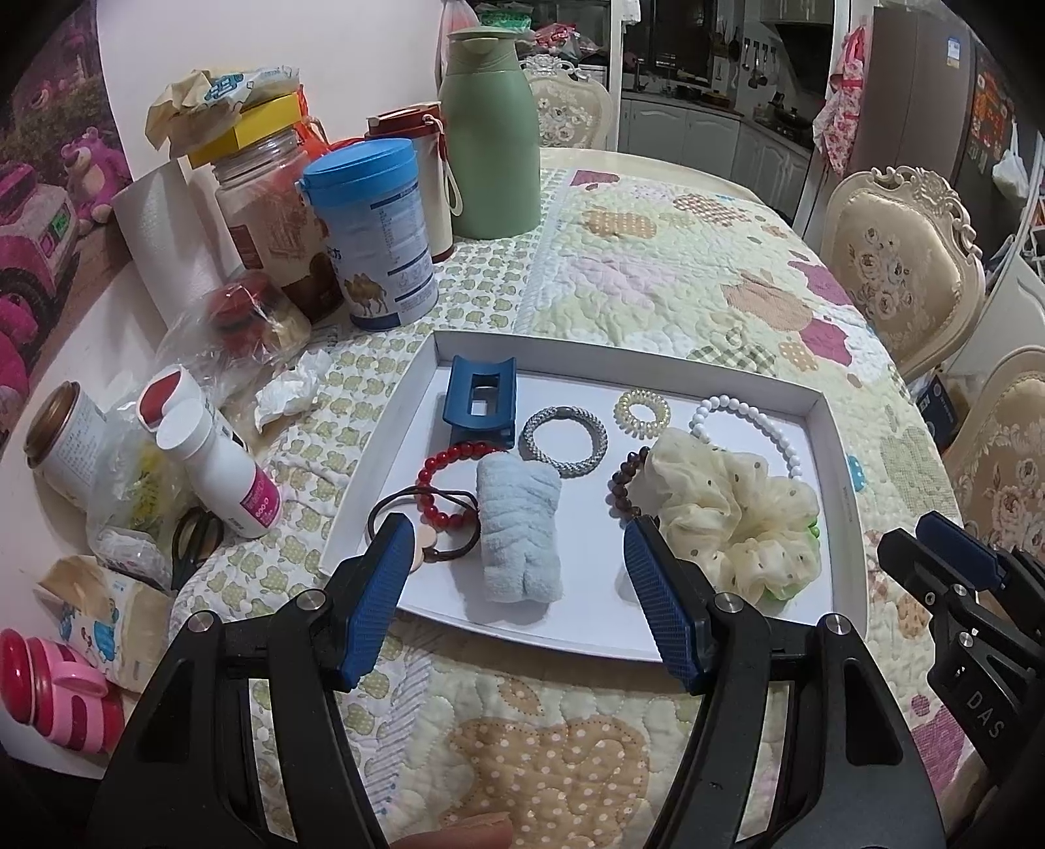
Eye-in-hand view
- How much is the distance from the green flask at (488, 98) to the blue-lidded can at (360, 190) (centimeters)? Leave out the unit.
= 22.0
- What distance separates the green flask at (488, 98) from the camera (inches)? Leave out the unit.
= 13.5
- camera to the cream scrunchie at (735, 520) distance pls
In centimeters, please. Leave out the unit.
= 20.8
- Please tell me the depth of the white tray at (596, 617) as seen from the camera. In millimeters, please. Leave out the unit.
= 211
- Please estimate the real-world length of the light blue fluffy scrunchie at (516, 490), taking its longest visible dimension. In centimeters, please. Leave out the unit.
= 8.1
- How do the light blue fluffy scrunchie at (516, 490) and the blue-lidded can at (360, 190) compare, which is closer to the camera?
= light blue fluffy scrunchie
